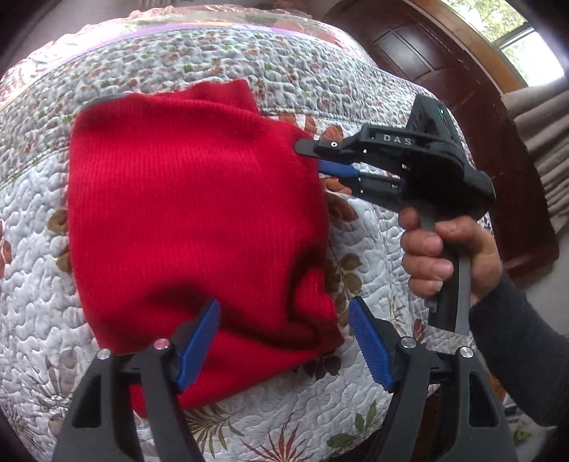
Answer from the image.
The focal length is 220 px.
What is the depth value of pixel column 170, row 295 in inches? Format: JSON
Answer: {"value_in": 5.4}
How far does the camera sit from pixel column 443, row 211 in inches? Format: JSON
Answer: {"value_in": 5.3}
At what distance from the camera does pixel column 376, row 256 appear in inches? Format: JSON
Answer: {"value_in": 10.1}
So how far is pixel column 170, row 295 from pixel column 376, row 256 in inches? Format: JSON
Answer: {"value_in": 9.1}
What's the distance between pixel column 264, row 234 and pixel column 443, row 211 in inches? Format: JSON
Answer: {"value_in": 5.6}
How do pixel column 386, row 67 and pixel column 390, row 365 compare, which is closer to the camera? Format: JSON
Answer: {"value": "pixel column 390, row 365"}
